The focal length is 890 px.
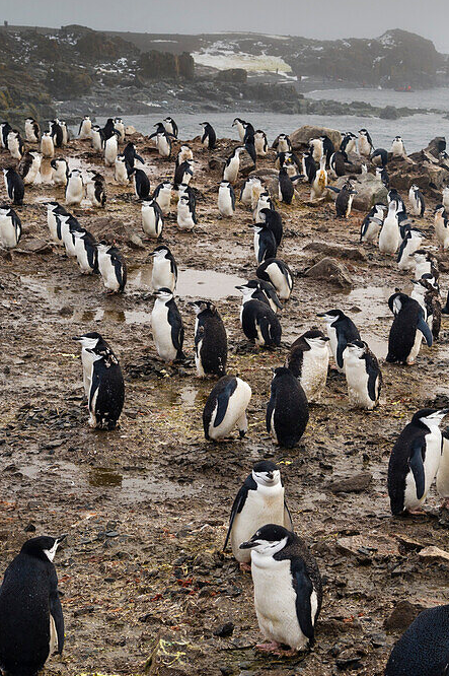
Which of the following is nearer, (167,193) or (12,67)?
(167,193)

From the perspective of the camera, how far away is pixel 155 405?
9.49m

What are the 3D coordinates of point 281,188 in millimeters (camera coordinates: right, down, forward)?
(1335, -3520, 20735)

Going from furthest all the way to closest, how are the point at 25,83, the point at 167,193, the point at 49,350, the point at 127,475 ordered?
the point at 25,83, the point at 167,193, the point at 49,350, the point at 127,475

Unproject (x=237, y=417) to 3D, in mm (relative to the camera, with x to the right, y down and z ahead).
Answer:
(123, 733, 8302)

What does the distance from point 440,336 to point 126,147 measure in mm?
15150

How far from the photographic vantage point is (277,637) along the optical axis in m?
5.00

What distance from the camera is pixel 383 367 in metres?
10.9

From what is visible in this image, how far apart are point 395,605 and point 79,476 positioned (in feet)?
10.9

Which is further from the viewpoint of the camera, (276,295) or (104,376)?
(276,295)

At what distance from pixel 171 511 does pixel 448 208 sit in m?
16.7

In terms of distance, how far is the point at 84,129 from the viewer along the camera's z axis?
98.3ft

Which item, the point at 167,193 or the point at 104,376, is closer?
the point at 104,376

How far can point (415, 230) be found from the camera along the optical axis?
1611cm

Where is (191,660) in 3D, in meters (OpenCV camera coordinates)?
(-0.18, 1.74, 4.94)

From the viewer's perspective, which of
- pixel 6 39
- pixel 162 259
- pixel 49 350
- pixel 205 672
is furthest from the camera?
pixel 6 39

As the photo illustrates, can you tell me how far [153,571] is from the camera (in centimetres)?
608

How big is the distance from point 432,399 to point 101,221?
349 inches

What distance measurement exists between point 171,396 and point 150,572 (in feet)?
12.6

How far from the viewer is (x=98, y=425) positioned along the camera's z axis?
8.67 meters

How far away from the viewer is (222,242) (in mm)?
17362

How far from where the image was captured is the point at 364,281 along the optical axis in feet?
50.3

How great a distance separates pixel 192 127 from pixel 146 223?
106 feet
